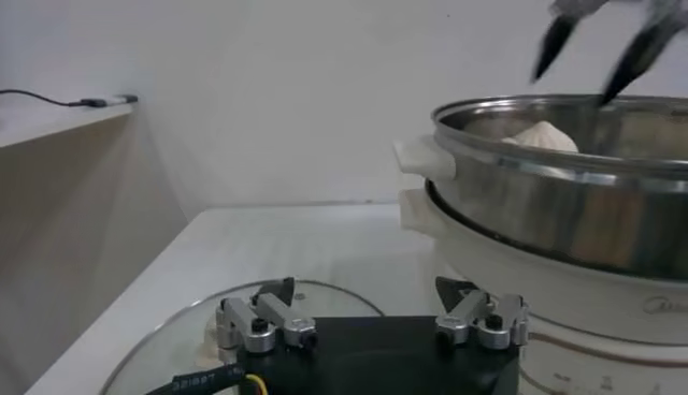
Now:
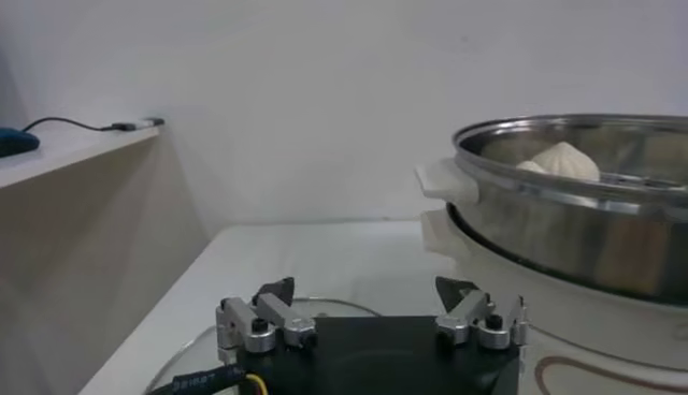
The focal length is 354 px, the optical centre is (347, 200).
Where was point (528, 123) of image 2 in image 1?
[509, 103]
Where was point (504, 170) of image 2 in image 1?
[483, 143]
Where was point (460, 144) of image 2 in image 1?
[440, 120]
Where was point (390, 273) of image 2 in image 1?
[370, 254]
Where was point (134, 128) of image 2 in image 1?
[105, 104]
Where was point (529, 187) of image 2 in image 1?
[508, 160]
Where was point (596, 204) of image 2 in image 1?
[573, 176]
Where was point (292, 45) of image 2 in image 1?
[271, 20]
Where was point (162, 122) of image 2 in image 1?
[136, 100]
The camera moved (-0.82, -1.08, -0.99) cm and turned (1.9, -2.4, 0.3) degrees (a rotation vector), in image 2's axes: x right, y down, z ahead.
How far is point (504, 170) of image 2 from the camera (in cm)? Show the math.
In image 1: (483, 143)
Lens distortion: small
With the camera's turn undone = (483, 143) rotated by (-1.9, 2.4, -0.3) degrees = (499, 153)
Shift in y = 153 - 170 = -17 px
Pixels from centre = 153 - 200 = -47 px
Depth = (focal length * move down - pixels from centre * move ahead) / shift = (354 * (-1.08) - (-47) * (-0.99)) / (-17) = (-382.32 - 46.53) / (-17) = -428.85 / (-17) = 25.2 cm
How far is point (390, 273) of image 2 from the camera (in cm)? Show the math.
In image 1: (370, 254)
Lens distortion: small
With the camera's turn undone = (370, 254) rotated by (-1.9, 2.4, -0.3) degrees = (385, 266)
Shift in y = 266 - 273 = -7 px, too small to triangulate
Depth by eye ≈ 53.1 cm
